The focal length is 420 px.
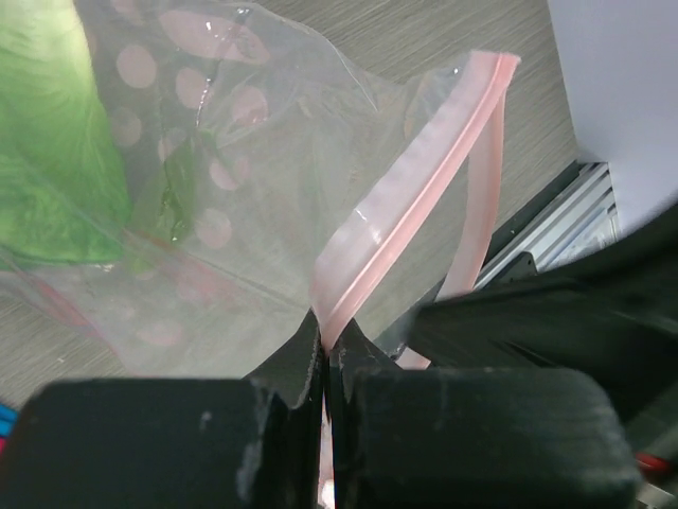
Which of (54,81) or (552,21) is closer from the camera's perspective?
(54,81)

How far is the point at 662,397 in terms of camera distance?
0.410 ft

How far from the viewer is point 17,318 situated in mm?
283

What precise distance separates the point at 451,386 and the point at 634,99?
0.657 metres

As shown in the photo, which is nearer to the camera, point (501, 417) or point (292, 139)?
point (501, 417)

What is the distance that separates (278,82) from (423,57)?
0.536 feet

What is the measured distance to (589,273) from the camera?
0.149 m

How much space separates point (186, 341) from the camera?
0.342 m

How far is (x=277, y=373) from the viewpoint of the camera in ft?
0.272

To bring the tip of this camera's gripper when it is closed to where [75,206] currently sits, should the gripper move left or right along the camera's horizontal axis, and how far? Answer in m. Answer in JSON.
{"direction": "left", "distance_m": 0.166}

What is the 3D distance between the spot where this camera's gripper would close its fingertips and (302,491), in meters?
0.088

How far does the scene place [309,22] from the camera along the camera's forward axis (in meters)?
0.353

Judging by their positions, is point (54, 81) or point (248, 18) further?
point (248, 18)

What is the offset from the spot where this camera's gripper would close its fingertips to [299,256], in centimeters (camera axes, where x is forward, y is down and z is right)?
(22.3, -1.9, -3.3)

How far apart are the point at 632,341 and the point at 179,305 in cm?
30.2

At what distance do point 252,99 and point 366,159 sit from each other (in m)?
0.111

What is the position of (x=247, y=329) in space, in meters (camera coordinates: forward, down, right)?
(0.367, 0.064, -0.082)

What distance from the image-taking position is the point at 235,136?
1.108 feet

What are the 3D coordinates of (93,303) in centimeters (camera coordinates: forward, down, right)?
(30.3, 3.4, -18.1)

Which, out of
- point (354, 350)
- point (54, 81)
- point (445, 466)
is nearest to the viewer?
point (445, 466)

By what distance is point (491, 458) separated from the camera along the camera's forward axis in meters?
0.030

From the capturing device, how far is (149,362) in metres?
0.330

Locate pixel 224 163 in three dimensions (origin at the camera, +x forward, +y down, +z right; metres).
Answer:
(0.337, -0.075, -0.094)

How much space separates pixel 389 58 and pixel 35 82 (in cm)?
29.0

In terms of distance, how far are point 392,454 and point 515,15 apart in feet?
1.867

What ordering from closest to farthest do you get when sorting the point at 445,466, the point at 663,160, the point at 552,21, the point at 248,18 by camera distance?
1. the point at 445,466
2. the point at 248,18
3. the point at 552,21
4. the point at 663,160

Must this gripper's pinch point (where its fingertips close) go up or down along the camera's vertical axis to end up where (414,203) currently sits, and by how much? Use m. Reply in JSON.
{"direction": "up", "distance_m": 0.034}
